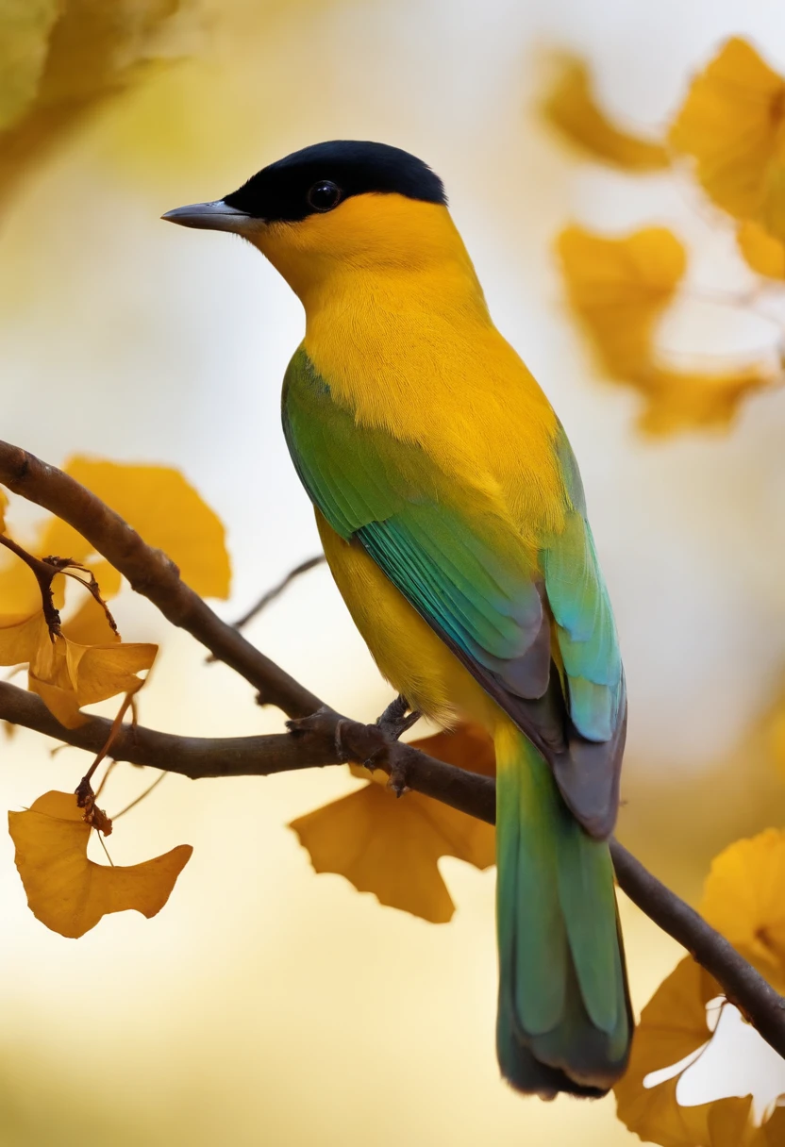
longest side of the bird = 204 millimeters
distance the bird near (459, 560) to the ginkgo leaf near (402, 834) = 63 millimeters
